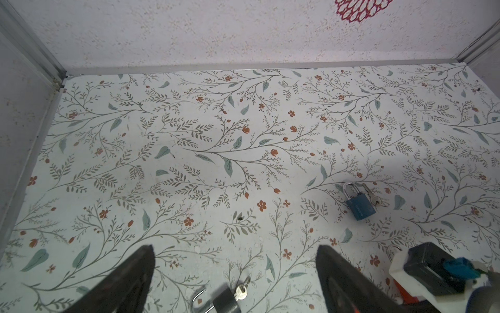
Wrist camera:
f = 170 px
Q: What sideways direction in this view does the blue padlock need to be moved for it to be in line with the gripper?
A: Left.
Q: How should the gripper move sideways to get away from the key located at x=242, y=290: to the left or to the right?
A: Left.
Q: From the blue padlock, which vertical direction in the image leads to the key? Say up or down.
A: Down.
